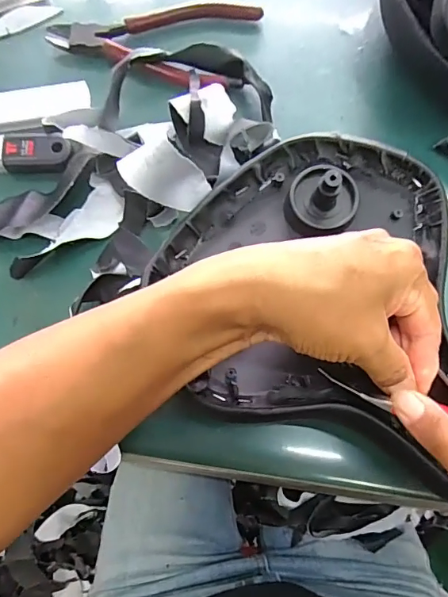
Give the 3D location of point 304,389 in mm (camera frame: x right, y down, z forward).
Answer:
(44, 51, 242)

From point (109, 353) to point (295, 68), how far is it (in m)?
0.288

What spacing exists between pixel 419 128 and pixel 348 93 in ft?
0.189

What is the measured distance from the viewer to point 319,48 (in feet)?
1.220

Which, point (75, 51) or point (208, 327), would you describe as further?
point (75, 51)

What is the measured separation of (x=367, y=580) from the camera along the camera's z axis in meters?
0.379

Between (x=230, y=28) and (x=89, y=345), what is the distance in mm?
308

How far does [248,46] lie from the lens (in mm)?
371

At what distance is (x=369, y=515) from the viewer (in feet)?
1.301

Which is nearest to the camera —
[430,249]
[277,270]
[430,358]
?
[277,270]

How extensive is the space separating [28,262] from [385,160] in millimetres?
242

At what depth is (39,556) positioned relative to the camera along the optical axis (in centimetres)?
60.8

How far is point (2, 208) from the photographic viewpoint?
0.334m

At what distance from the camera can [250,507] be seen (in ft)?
1.558

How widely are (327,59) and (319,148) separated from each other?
4.75 inches

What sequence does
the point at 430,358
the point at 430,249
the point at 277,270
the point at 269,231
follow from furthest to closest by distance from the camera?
the point at 269,231
the point at 430,249
the point at 430,358
the point at 277,270

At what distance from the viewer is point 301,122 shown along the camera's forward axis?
350 millimetres

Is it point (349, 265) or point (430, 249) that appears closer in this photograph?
point (349, 265)

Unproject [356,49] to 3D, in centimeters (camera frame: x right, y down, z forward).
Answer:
(10.0, -18.4, 37.0)

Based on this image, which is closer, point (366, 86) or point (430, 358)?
point (430, 358)

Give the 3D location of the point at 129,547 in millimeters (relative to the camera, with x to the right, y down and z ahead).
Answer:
(-88, 233, 390)

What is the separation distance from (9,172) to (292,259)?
0.256 metres

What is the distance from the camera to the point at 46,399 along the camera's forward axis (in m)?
0.166
